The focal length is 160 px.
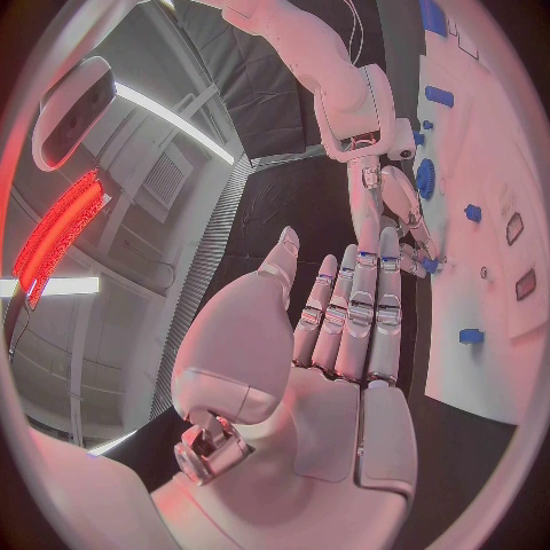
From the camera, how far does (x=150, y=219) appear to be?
1.510 meters

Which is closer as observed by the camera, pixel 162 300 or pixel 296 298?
pixel 296 298

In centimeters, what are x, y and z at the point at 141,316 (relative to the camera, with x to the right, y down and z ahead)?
(-165.4, 39.5, 145.5)

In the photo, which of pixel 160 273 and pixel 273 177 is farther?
pixel 160 273

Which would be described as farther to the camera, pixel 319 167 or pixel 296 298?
pixel 319 167

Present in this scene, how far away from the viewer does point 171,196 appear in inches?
63.58

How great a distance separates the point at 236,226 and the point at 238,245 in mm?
175

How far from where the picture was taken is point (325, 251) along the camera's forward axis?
2.597 feet

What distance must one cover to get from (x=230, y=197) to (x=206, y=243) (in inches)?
17.66

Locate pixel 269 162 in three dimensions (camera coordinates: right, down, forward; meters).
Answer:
(-0.070, -0.850, 1.306)

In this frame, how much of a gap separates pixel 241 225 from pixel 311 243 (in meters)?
0.622

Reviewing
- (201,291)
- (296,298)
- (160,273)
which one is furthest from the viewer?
(160,273)

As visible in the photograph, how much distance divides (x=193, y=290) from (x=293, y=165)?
50.69 inches

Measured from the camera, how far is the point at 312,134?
102.4 cm

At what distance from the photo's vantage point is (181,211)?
5.654 ft

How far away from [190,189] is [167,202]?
0.335m

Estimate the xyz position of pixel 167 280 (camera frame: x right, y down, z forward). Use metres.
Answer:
(-1.357, 0.037, 1.661)

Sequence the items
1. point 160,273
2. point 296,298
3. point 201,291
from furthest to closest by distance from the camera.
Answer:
point 160,273 > point 201,291 > point 296,298

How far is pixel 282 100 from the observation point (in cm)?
83.5

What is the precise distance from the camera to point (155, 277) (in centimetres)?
159.5

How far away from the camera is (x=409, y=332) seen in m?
0.507

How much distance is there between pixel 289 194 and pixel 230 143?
1.662 m

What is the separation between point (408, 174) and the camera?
11.58 inches
